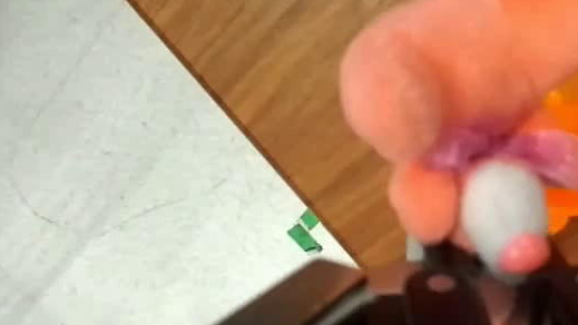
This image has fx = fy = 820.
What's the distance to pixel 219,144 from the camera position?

Its depth is about 1036 mm.

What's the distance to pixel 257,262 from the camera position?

Its depth is about 1053 mm.

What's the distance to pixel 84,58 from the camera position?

Its depth is about 1070 mm.

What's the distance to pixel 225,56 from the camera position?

Its depth is about 296 mm.

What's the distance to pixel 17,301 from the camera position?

Its depth is about 1167 mm.

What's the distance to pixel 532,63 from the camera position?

Its depth is about 145 mm.

